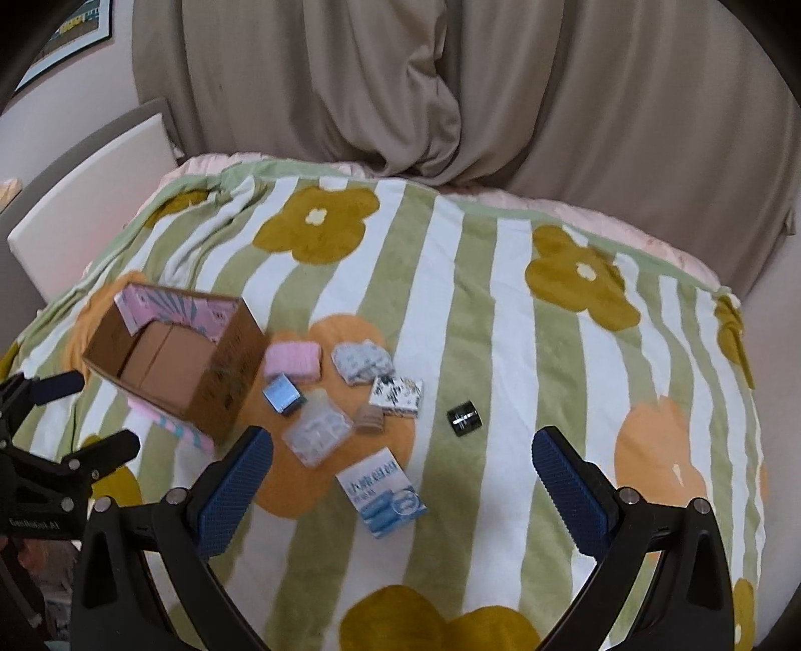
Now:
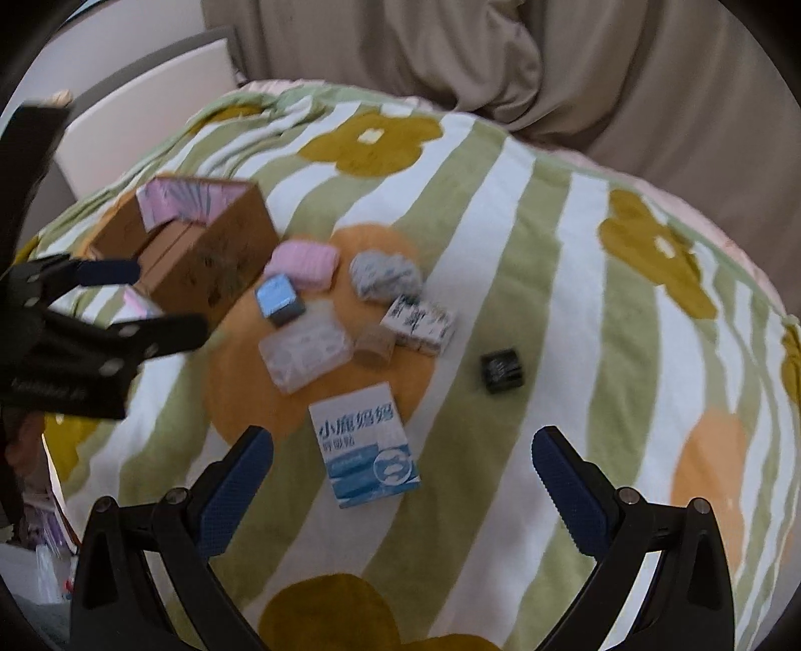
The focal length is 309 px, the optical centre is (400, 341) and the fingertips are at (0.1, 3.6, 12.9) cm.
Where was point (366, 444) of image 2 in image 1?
[383, 491]
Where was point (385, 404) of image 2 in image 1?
[389, 461]
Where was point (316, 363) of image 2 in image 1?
[329, 441]
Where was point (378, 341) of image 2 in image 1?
[372, 418]
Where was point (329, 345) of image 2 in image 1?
[334, 425]
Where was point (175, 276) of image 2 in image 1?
[200, 395]
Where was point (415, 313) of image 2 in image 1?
[393, 389]
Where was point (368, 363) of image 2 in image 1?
[367, 433]
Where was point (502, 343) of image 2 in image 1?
[461, 397]
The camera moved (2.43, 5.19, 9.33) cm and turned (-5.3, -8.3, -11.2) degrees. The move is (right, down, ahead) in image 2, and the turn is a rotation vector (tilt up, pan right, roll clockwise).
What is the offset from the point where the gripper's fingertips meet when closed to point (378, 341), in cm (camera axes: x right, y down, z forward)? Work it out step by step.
In image 1: (372, 418)
Lens distortion: small
Without the rotation = (372, 418) rotated by (5.3, 8.3, 11.2) degrees = (405, 386)
Shift in y = 386 - 341 = 45 px
Pixels from centre = 386 - 341 = 45 px
Depth = (focal length · move down - pixels from centre · move ahead) / shift = (309 · 5.19 - 45 · 9.33) / 45 = (1603.71 - 419.85) / 45 = 1183.86 / 45 = 26.3 cm
Right of the camera = (x - centre x) · depth / focal length = (378 - 400) · 26.3 / 309 = -1.9 cm
Down from the camera = (y - centre y) · depth / focal length = (341 - 341) · 26.3 / 309 = 0.0 cm
Offset = (right, down, depth) - fingertips = (-1.9, 0.0, 26.3) - (0.1, 3.6, 12.9) = (-2.0, -3.6, 13.4) cm
Would closing now pinch that exact spot? no
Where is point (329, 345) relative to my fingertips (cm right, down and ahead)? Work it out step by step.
In image 1: (334, 425)
Lens distortion: too large to triangulate
Estimated depth ≈ 27.5 cm
Right of the camera = (x - centre x) · depth / focal length = (329 - 400) · 27.5 / 309 = -6.3 cm
Down from the camera = (y - centre y) · depth / focal length = (345 - 341) · 27.5 / 309 = 0.4 cm
Offset = (right, down, depth) - fingertips = (-6.3, 0.4, 27.5) - (0.1, 3.6, 12.9) = (-6.4, -3.2, 14.6) cm
Would closing now pinch that exact spot? no
